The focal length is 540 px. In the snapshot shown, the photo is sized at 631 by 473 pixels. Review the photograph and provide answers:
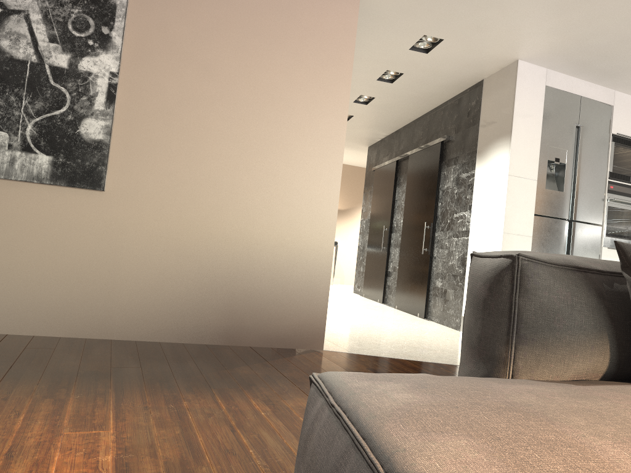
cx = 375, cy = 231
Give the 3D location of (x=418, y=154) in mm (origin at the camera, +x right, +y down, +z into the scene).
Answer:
(540, -956, 6795)

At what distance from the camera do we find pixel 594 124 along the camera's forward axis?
519 centimetres

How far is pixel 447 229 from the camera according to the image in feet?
19.1

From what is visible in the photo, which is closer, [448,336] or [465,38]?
[465,38]

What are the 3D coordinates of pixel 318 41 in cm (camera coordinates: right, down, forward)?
(-37, -124, 355)

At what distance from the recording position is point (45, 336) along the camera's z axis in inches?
120

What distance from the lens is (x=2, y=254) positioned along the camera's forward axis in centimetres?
301

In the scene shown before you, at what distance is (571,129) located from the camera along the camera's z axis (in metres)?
5.05

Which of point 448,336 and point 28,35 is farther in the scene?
point 448,336

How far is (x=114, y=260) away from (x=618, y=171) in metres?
4.56

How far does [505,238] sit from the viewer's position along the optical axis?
472 centimetres

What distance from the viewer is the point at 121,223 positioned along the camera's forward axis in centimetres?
319

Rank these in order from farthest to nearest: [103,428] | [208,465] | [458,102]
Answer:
[458,102]
[103,428]
[208,465]

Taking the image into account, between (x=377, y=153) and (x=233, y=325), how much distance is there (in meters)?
5.72

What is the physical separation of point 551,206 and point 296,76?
2.68 meters

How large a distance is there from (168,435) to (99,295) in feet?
5.64

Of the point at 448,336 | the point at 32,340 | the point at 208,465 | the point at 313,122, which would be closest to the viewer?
the point at 208,465

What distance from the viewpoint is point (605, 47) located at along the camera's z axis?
171 inches

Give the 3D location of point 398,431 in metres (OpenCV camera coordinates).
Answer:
(0.03, 0.28, 0.75)

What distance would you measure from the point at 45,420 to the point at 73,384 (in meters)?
0.47

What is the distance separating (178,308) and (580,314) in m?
2.61

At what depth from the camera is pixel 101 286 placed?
315 cm

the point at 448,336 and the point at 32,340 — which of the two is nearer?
the point at 32,340
